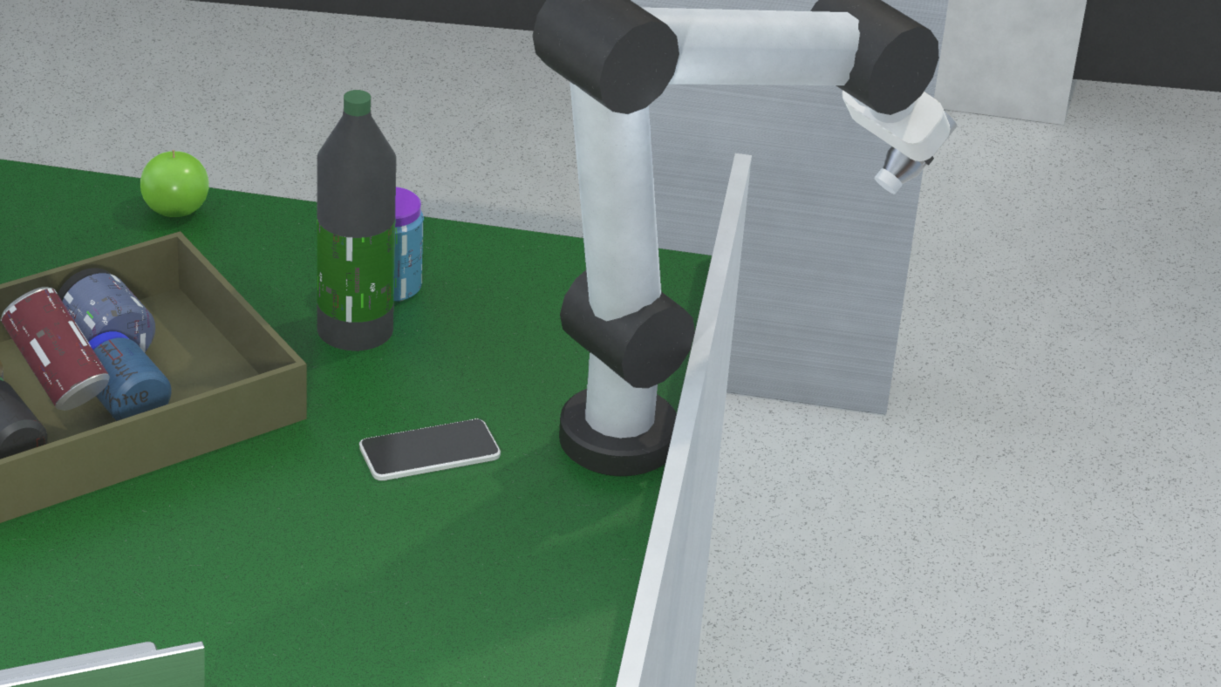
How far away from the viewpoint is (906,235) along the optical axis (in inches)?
167.63

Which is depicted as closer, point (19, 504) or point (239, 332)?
point (19, 504)

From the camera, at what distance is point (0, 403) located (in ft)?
9.529

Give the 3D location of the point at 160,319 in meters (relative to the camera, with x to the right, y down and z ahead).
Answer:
(-0.520, -0.028, 3.156)

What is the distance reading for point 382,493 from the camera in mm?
2927

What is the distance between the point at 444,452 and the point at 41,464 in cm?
43.3

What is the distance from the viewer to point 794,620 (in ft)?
13.240

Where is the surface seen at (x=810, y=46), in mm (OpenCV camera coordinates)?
(202, -300, 2766)

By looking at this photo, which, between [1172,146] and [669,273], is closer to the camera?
[669,273]

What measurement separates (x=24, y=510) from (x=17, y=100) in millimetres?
2374

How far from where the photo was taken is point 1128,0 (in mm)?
5299

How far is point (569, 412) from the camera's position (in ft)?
9.862

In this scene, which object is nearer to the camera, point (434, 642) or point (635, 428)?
point (434, 642)

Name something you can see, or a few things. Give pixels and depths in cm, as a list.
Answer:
- phone (429, 449): 298.1 cm

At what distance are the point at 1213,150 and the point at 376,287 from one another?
256.9 centimetres

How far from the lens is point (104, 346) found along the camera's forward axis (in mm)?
2990

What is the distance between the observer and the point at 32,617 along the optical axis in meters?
2.733

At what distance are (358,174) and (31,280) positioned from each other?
400 mm
